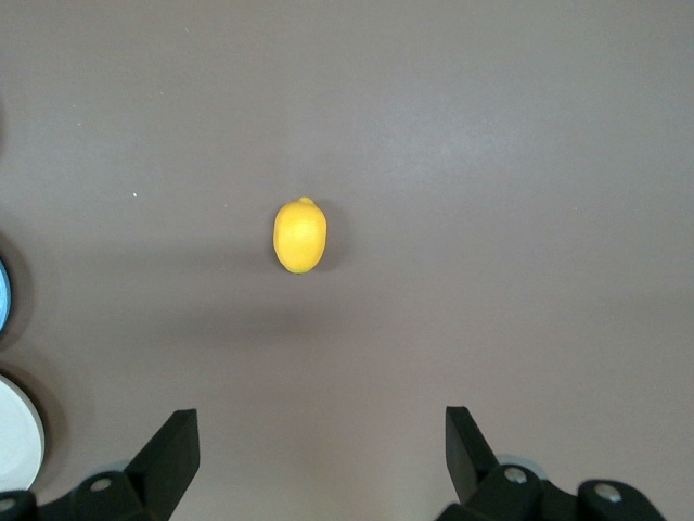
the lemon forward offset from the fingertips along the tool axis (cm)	33.3
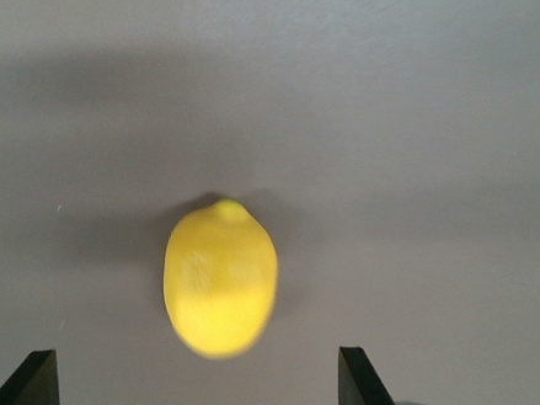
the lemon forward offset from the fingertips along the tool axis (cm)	8.0
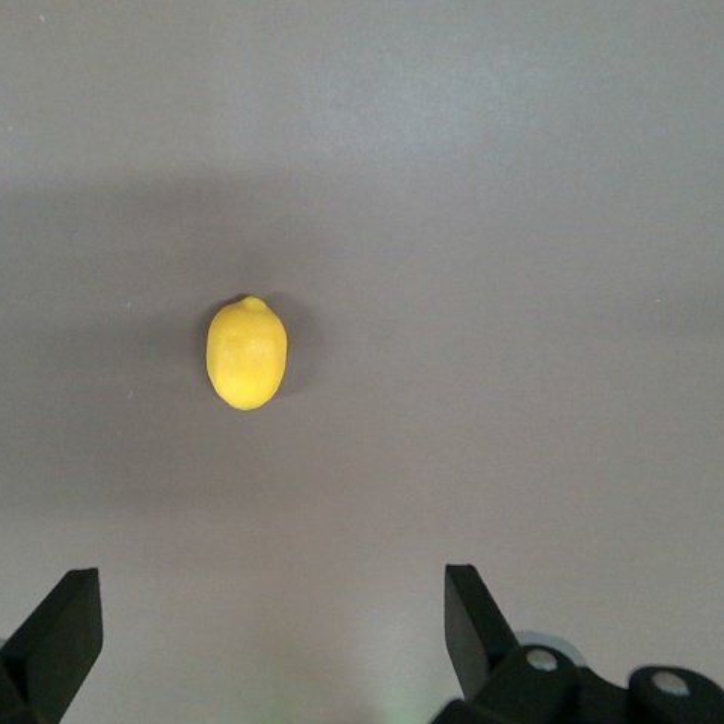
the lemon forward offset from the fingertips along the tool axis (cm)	28.9
